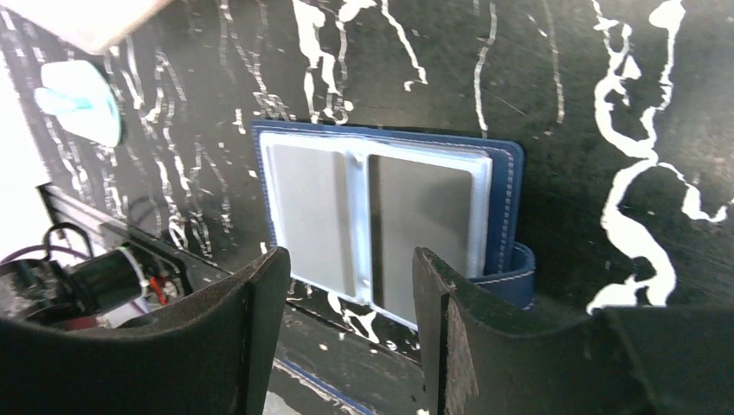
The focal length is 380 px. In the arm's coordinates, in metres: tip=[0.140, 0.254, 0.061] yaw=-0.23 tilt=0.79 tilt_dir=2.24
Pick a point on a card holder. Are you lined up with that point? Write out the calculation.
Card holder: at (376, 192)
Going straight down, the gripper lands at: (399, 223)
Error right in the image ~ -0.014 m
Error up in the image ~ 0.012 m
Image right, in the arm's axes = (cos(yaw), sin(yaw)) = (cos(-0.23), sin(-0.23)) = (0.974, -0.228)
Image up, in the arm's axes = (-sin(yaw), cos(yaw)) = (0.228, 0.974)
Move = error right * image right + error up * image up = -0.014 * (0.974, -0.228) + 0.012 * (0.228, 0.974) = (-0.011, 0.015) m
Goal = tip + move = (0.140, 0.254) + (-0.011, 0.015) = (0.129, 0.269) m
Distance to move = sqrt((-0.011)**2 + 0.015**2) = 0.019 m
Lined up (within 0.02 m)? 0.019 < 0.02, so yes
